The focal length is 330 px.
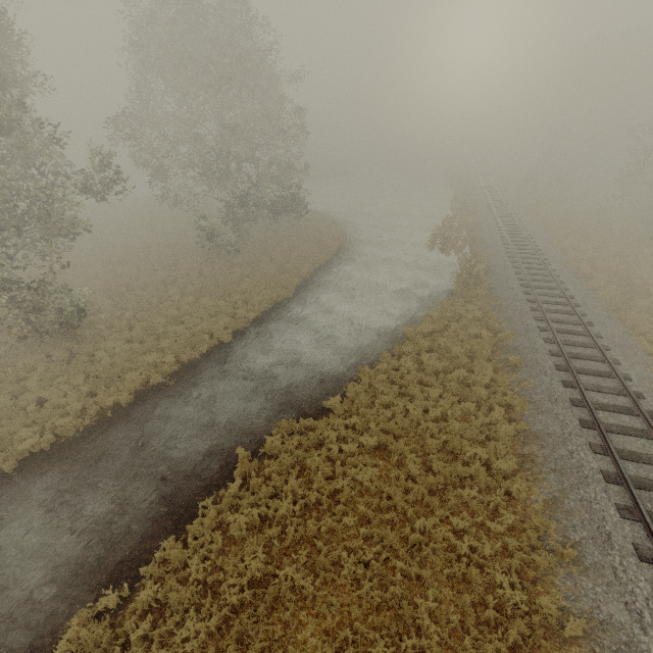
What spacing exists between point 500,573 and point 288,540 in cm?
505

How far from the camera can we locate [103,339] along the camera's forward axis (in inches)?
645

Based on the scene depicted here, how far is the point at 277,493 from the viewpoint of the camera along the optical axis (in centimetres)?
988

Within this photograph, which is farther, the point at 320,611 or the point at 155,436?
the point at 155,436

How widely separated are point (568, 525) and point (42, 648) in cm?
1258

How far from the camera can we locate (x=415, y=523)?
8734 mm

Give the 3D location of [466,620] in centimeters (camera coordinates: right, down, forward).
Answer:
(303, 635, 704)

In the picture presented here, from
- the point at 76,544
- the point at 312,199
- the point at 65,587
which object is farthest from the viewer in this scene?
the point at 312,199

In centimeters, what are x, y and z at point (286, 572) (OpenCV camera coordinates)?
(-100, 613, 812)

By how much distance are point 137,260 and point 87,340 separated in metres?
12.5

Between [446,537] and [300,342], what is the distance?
1055cm

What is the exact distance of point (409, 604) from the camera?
7.51 meters

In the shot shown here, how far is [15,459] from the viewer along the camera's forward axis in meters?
11.3

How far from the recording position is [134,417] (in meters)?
12.8

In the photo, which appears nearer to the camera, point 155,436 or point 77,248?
point 155,436

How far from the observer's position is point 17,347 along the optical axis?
16672 millimetres

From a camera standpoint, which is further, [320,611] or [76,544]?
[76,544]

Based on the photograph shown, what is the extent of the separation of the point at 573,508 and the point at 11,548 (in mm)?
15232

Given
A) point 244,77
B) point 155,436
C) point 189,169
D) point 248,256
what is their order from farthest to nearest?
point 248,256, point 189,169, point 244,77, point 155,436
